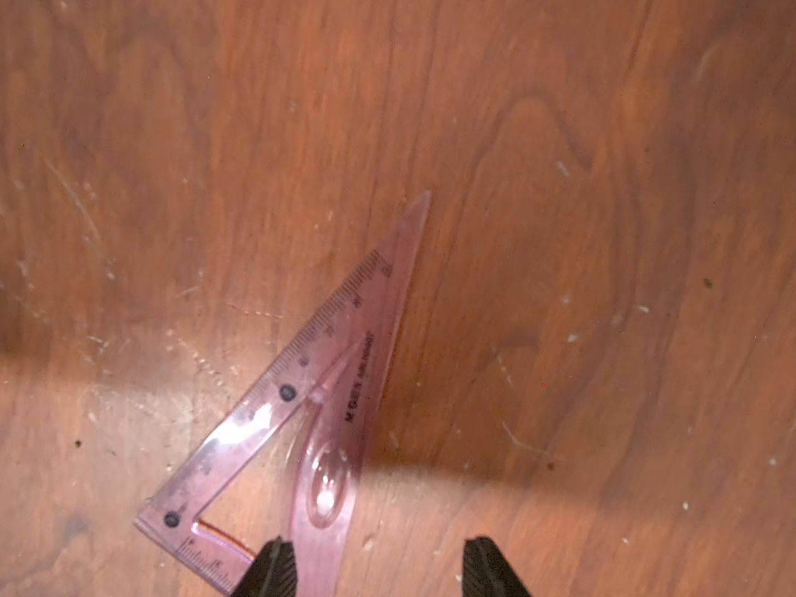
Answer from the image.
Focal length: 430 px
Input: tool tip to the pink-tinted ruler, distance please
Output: 4.4 centimetres, roughly.
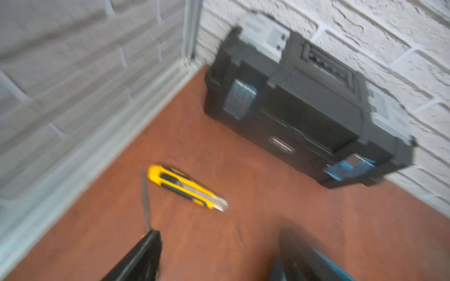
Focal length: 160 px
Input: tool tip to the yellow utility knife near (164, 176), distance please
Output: 22.7 centimetres, roughly.
